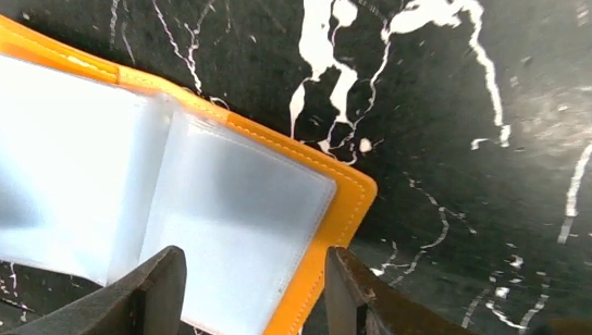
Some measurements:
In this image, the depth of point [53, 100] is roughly 167 millimetres.
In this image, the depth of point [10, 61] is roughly 159 millimetres.
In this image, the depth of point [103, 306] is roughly 91 millimetres.
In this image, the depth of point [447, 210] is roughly 163 millimetres.
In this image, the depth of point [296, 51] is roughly 155 millimetres.
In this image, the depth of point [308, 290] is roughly 184 millimetres.
